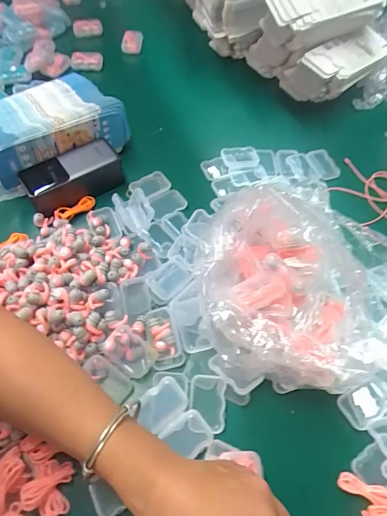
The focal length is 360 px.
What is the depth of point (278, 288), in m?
0.328
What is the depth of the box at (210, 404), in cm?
37.0
